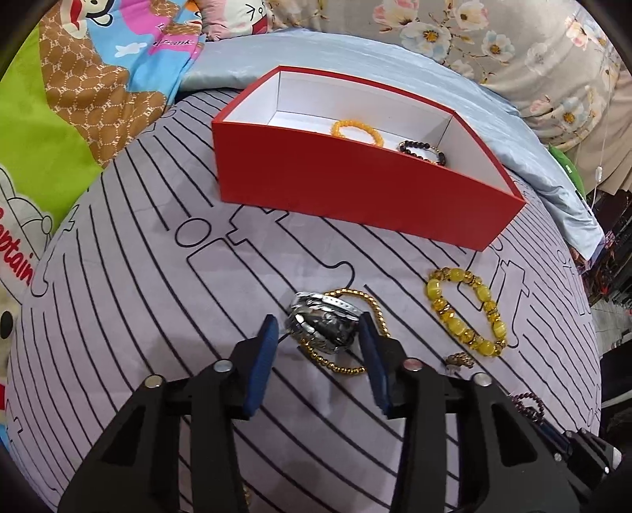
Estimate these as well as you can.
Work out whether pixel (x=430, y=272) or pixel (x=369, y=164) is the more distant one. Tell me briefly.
Farther: pixel (x=430, y=272)

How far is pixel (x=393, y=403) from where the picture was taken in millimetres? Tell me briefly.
Roughly 62 millimeters from the viewpoint.

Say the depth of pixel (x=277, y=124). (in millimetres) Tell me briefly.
Somewhere near 242 millimeters.

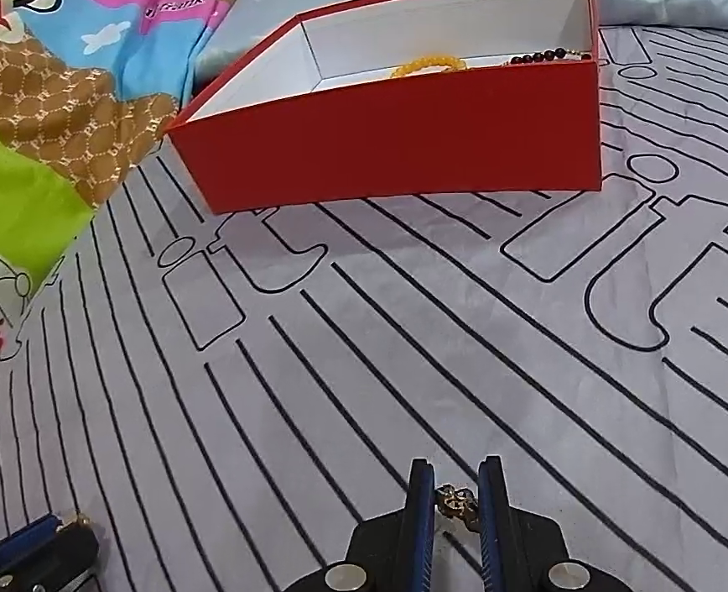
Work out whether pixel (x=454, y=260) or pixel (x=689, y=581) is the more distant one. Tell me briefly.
Farther: pixel (x=454, y=260)

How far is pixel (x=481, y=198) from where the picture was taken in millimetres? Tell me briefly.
Roughly 238 millimeters from the viewpoint.

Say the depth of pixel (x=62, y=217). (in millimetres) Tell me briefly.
Somewhere near 410 millimeters.

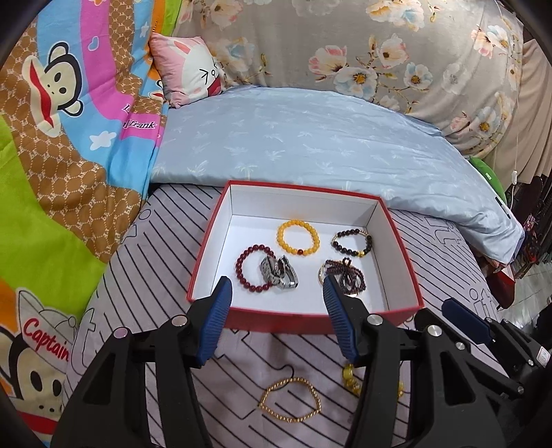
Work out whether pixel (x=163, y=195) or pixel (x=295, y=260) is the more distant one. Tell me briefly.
Farther: pixel (x=163, y=195)

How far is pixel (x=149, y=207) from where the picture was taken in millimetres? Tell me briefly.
Roughly 323 millimeters from the viewpoint.

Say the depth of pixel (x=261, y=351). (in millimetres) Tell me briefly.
Somewhere near 188 millimeters.

